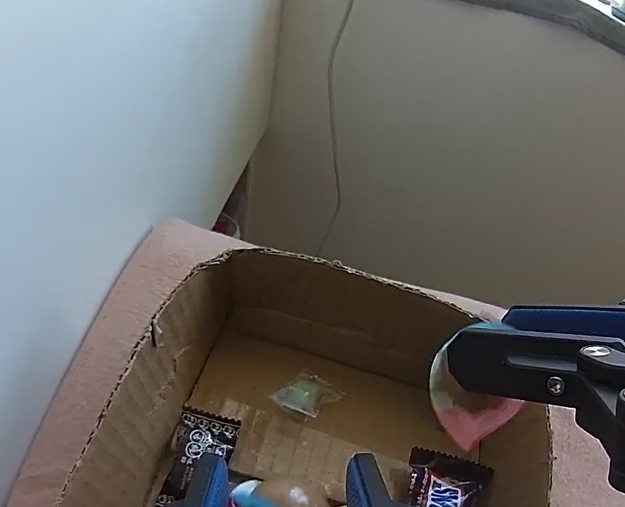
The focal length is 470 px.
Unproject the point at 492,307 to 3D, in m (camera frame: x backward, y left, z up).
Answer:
(-0.306, -0.125, -0.033)

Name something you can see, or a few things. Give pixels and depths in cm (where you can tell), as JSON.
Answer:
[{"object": "black wrapper", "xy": [205, 443]}, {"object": "green candy", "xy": [304, 394], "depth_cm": 21.8}]

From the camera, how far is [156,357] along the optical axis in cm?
18.3

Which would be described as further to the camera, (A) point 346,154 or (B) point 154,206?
(A) point 346,154

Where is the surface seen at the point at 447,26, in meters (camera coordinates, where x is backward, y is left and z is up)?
(-0.522, -0.167, 0.291)

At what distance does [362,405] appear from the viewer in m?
0.23

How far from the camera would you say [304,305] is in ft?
0.77

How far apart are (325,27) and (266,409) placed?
0.50 m

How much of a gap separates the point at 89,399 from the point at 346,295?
142 millimetres

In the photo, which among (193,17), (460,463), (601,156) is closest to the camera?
(460,463)

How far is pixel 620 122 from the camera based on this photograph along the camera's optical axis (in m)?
0.54

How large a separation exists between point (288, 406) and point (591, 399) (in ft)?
0.52

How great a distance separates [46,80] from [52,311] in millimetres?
114

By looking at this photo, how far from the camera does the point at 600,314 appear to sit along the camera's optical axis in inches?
5.00

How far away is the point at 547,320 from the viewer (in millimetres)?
139

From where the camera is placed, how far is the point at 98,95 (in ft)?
0.69

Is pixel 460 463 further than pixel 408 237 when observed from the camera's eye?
No

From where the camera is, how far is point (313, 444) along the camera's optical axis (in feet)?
0.69
